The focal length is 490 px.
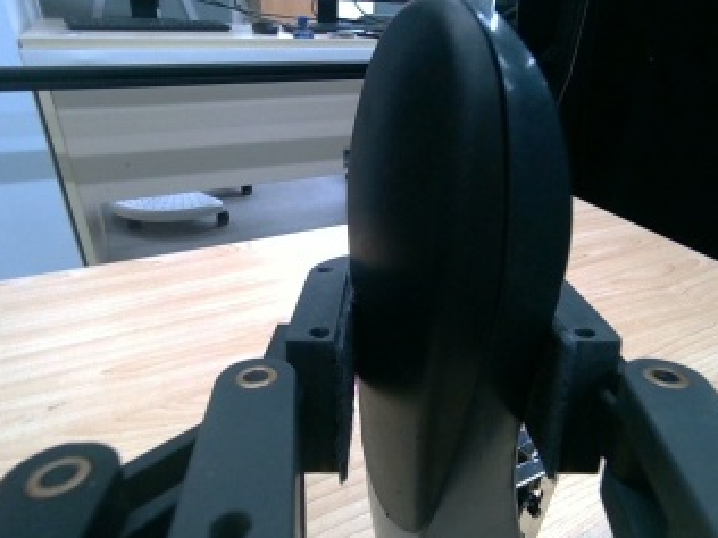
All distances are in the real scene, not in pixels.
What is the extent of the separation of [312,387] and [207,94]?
1.46m

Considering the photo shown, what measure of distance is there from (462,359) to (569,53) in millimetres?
1495

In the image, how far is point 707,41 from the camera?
1.16m

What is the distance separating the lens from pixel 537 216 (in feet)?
0.23

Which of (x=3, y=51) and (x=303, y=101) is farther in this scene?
(x=303, y=101)

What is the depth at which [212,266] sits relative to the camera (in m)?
0.52

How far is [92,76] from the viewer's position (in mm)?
965

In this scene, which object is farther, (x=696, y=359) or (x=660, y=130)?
(x=660, y=130)

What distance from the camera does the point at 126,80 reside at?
3.261 ft

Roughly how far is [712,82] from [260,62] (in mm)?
1097

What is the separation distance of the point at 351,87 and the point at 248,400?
5.265 feet

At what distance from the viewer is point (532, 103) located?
6.8 centimetres

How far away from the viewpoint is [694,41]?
1192 millimetres

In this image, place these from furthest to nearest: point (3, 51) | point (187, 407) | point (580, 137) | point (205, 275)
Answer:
1. point (580, 137)
2. point (3, 51)
3. point (205, 275)
4. point (187, 407)

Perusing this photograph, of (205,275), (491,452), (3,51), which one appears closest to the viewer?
(491,452)

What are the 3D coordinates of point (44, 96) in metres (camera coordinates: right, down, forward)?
(-0.751, -0.413, 1.199)

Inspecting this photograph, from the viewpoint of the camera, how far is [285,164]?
63.39 inches

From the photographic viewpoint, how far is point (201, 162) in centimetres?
148.0

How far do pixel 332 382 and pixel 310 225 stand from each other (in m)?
1.94

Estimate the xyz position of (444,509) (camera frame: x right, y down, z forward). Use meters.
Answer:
(0.015, 0.041, 0.084)

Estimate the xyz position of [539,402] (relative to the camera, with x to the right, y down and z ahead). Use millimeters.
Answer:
(31, 23, 84)

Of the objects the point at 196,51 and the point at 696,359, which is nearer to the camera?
the point at 696,359

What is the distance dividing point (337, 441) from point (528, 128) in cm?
5.7
